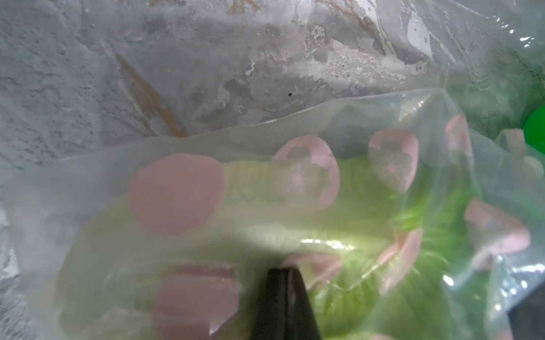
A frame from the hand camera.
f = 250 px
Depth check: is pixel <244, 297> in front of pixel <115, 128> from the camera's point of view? Yes
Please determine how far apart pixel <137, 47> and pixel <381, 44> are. About 14.6 cm.
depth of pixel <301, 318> Approximately 7.3 cm.
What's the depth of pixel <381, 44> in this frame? Looks like 15.8 cm.
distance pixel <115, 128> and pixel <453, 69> About 23.6 cm.
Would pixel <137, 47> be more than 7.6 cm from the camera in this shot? Yes
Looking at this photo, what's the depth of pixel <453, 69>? That's 18.6 cm.
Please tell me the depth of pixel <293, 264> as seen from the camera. Roughly 10.2 cm.
